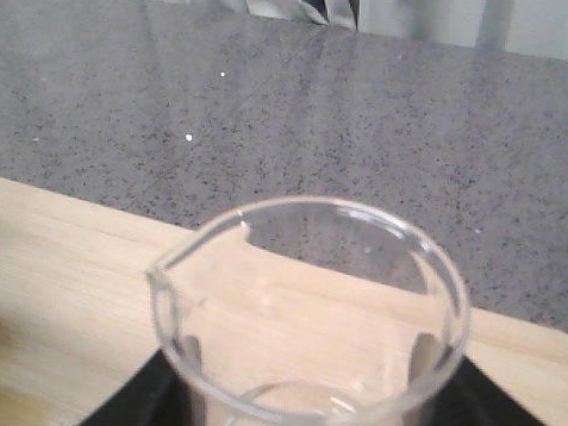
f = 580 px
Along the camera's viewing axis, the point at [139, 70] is 46 centimetres out.
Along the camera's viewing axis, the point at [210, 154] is 35 centimetres out.
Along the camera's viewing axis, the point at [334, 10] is 52 centimetres out.
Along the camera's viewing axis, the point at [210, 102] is 41 centimetres out.
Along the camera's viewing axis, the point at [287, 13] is 55 centimetres out.
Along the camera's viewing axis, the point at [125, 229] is 26 centimetres out.
